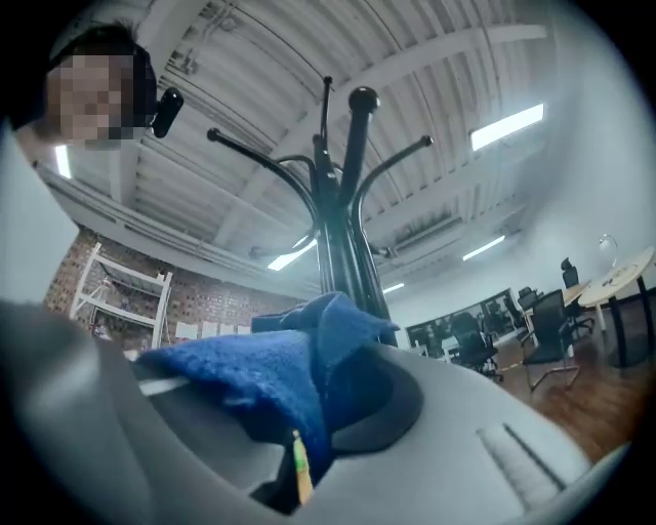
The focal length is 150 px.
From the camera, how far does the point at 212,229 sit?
2.135m

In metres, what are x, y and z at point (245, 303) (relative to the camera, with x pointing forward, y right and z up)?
(2.542, -1.563, -0.806)

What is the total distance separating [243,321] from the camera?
2.362m

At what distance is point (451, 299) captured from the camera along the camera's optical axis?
387.9cm

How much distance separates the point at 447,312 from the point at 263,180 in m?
5.411

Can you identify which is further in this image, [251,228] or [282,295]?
[282,295]

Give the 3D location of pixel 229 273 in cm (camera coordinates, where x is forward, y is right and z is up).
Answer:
(247.2, -183.7, -26.3)

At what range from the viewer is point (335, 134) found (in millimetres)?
1349

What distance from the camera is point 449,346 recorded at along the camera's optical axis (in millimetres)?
2215

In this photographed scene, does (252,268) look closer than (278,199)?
No

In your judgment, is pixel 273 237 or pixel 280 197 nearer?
pixel 280 197

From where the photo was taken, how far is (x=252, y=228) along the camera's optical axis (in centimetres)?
228.6

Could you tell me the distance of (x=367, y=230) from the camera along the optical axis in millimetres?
2487

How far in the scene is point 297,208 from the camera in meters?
2.131

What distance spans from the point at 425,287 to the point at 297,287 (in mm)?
3895

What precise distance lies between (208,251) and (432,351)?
6112mm

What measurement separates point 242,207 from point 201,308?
1674 mm

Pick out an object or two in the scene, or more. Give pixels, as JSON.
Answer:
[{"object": "rigid pole", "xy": [344, 236]}, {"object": "blue cloth", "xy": [269, 381]}]
